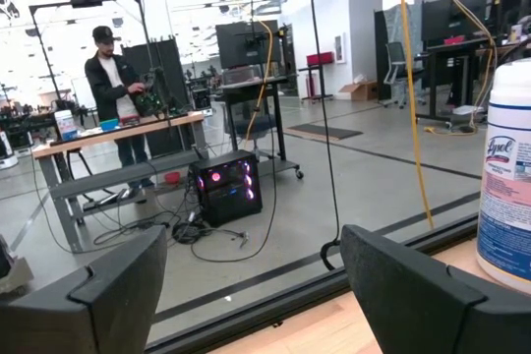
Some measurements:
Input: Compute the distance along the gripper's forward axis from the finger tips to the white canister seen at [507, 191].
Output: 4.5 cm
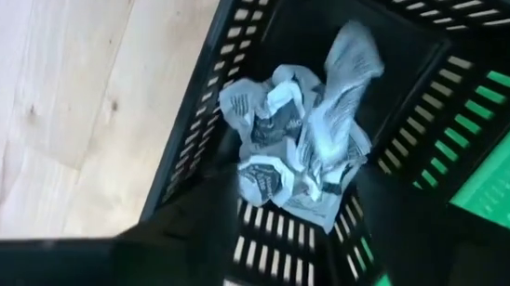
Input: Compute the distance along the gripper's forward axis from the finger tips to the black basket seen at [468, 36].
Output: 3.2 cm
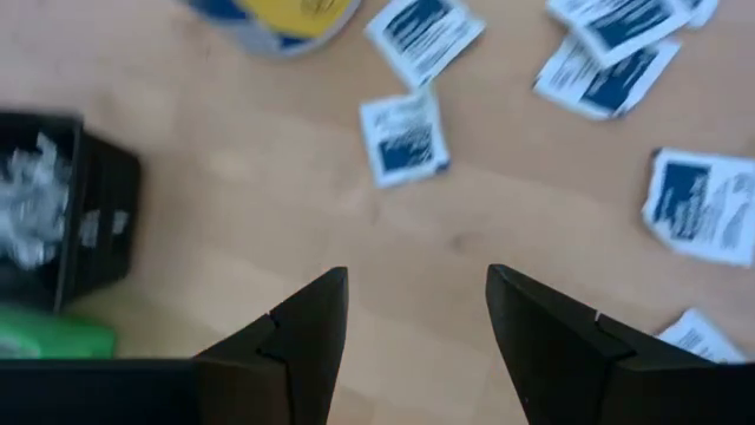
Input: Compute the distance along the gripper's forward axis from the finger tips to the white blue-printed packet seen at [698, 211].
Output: 6.8 cm
